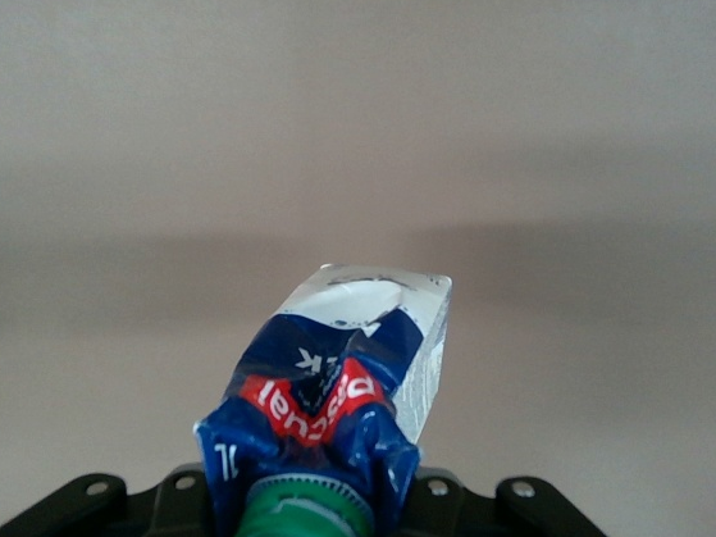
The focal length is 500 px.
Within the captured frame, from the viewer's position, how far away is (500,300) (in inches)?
20.42

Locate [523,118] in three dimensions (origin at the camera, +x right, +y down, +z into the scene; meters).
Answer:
(0.150, -0.136, 0.450)

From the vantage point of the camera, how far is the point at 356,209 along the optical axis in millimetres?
484

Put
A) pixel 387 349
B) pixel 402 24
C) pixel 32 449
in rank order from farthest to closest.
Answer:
1. pixel 32 449
2. pixel 402 24
3. pixel 387 349

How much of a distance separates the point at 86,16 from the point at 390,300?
416mm

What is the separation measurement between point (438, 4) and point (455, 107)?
0.09m

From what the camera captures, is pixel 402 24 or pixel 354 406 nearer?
pixel 354 406

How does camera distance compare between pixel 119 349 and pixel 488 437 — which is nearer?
pixel 119 349

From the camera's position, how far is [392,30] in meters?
0.42

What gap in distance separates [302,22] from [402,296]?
0.33 m

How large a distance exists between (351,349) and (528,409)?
48.8 cm

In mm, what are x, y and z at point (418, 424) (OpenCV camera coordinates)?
(21, 55, 173)

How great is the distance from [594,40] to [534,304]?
253mm

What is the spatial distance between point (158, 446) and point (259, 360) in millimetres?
543

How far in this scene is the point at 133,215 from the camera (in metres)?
0.49

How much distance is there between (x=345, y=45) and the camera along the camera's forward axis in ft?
1.41

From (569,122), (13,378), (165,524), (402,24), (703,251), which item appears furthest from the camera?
(13,378)

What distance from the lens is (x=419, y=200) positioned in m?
0.48

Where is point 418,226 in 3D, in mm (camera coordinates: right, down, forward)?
(59, -42, 490)

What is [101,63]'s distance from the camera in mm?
437

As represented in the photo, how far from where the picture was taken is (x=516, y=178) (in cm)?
47.1

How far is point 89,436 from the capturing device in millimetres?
595

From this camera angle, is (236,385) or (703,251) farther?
(703,251)
